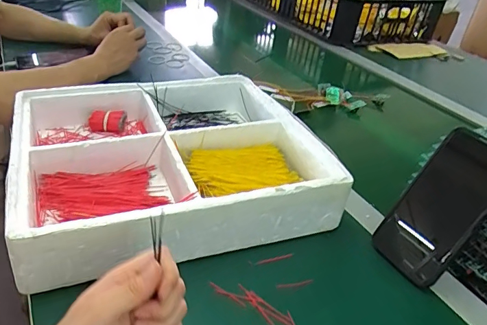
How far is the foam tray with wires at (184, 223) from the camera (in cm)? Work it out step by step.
Edges: (5, 244), (348, 171)
Physical size ~ 47.5 cm
Size in pixels = sqrt((348 - 5)**2 + (244 - 171)**2) = 351 px
Focal length ~ 420 px
Depth = focal length * physical size / size in pixels = 420 * 47.5 / 351 = 56.8 cm
